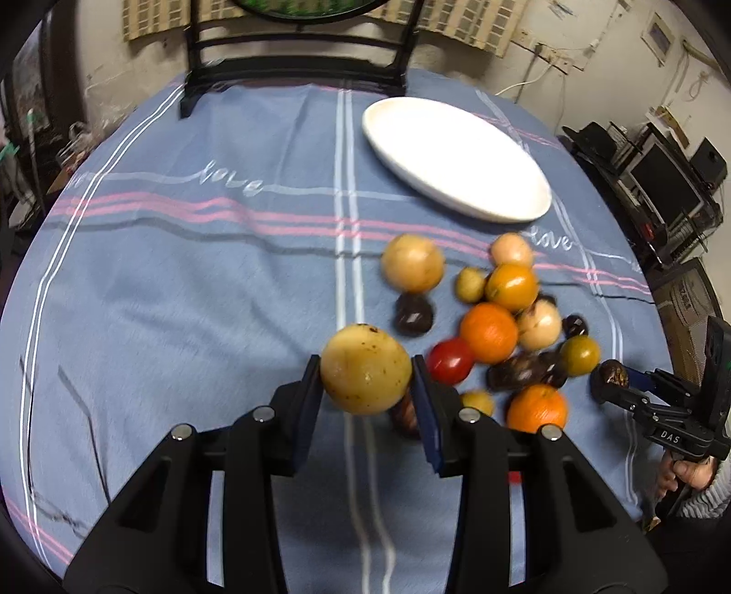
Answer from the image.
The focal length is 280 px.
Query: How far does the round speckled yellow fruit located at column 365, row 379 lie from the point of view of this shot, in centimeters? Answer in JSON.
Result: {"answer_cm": 10}
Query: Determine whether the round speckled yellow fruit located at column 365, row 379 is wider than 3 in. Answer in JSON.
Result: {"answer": false}
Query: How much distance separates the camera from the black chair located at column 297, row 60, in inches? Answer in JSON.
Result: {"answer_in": 13}
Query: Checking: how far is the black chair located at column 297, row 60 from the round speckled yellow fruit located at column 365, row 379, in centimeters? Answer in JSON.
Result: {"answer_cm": 47}
